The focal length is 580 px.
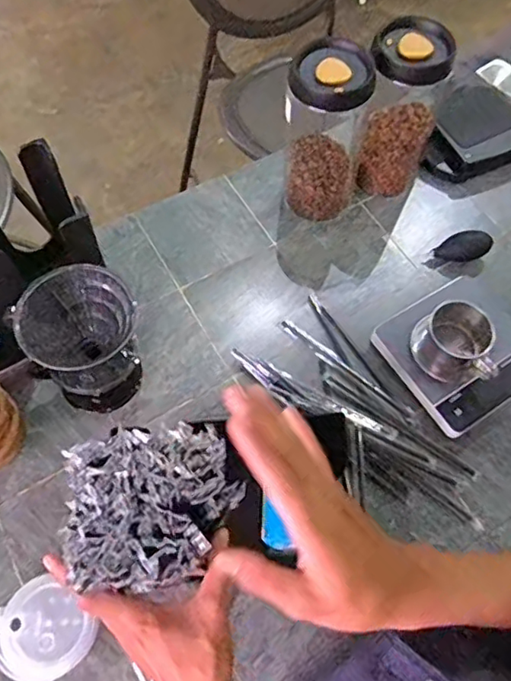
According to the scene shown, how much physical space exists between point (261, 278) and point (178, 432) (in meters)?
0.36

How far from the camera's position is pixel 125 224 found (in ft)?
2.71

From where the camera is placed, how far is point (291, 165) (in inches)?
30.91

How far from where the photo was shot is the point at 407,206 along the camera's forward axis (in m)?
0.84

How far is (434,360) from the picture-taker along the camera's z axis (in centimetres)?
68.7

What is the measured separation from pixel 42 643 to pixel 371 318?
1.662 ft

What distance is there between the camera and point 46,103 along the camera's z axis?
2.51 meters

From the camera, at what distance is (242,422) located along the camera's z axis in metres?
0.39

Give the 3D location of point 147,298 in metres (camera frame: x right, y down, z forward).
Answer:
(-0.143, -0.057, 0.766)

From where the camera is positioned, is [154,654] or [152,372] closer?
[154,654]

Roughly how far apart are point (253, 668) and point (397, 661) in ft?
0.66

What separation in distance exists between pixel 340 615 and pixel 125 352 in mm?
369

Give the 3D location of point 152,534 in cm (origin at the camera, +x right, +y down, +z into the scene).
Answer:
(-7.4, 13.9, 43.0)

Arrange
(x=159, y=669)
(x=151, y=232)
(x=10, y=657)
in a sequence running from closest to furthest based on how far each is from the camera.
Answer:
(x=159, y=669), (x=10, y=657), (x=151, y=232)

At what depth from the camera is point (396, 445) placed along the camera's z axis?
66.7cm

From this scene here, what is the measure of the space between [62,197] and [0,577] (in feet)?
1.35

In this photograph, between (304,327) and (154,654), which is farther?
(304,327)

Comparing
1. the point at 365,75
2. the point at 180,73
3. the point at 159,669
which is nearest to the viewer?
the point at 159,669

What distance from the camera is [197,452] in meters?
0.46

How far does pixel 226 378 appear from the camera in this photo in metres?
0.72

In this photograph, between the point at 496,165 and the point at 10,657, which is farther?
the point at 496,165

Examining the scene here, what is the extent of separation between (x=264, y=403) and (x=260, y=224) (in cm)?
45.7

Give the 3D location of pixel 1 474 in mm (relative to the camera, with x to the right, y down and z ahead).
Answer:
(-285, 148, 665)
